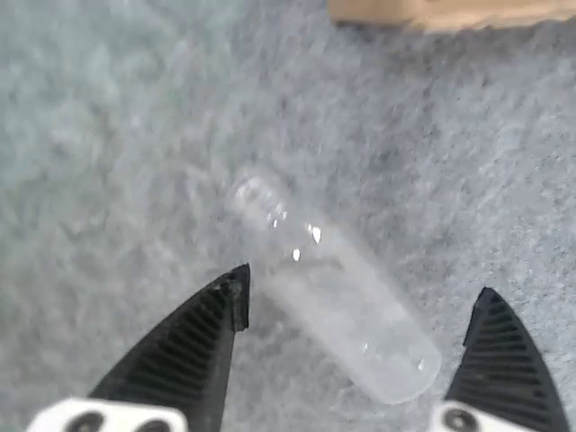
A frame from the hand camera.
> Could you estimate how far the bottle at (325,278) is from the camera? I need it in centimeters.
roughly 19.6 cm
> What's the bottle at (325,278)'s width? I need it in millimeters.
roughly 51 mm
